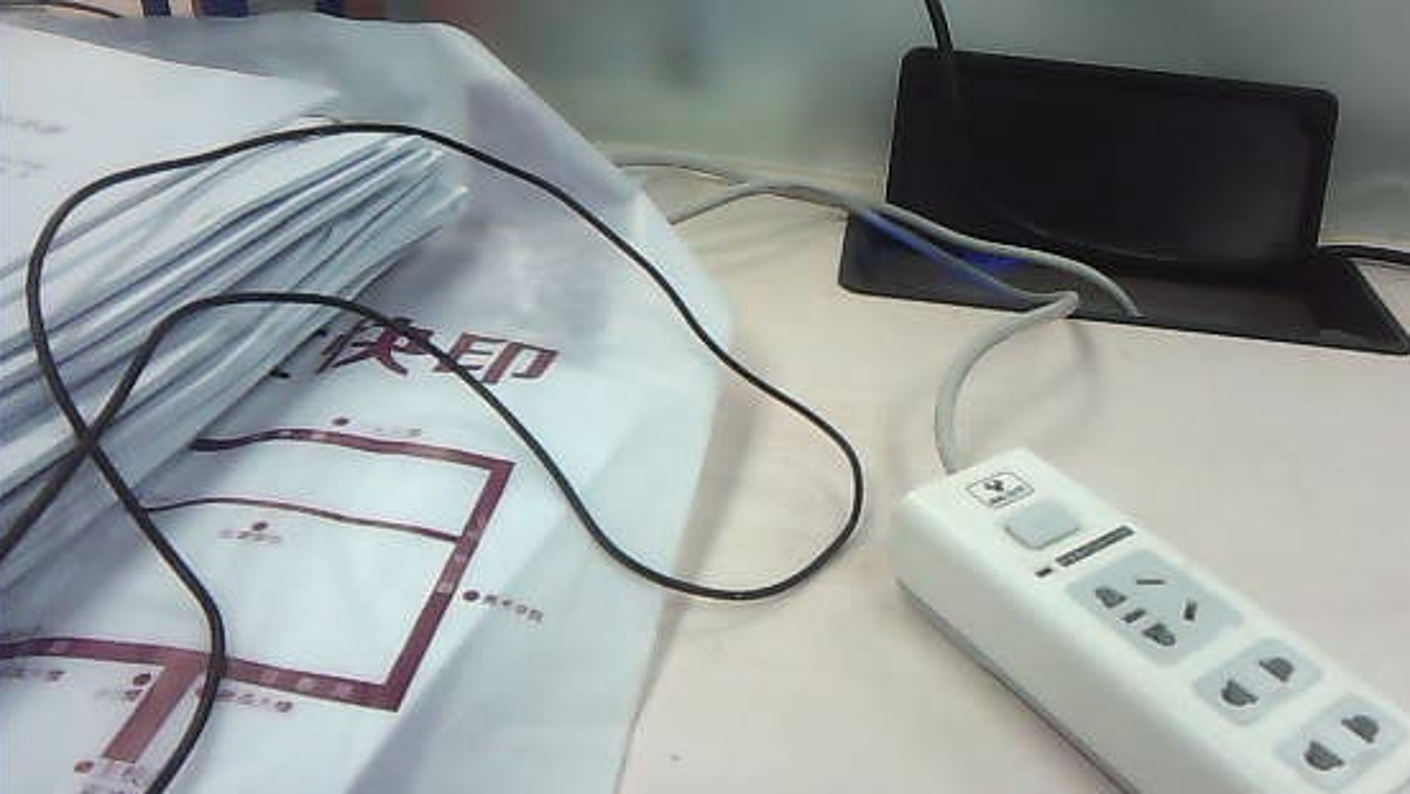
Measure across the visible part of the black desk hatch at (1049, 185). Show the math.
Physical size ≈ 22.5 cm
Opposite edges: (890, 167), (1321, 218)
Apparent size = sqrt((1321 - 890)^2 + (218 - 167)^2) = 434 px
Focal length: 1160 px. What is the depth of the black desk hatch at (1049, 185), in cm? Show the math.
Distance = focal length * physical size / apparent size = 1160 * 22.5 / 434 = 60.1 cm
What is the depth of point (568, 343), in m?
0.403
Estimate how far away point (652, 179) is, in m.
0.619
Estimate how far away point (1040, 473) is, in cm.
35.2
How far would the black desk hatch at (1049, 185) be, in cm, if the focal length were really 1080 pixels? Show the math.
Distance = focal length * physical size / apparent size = 1080 * 22.5 / 434 = 56.0 cm
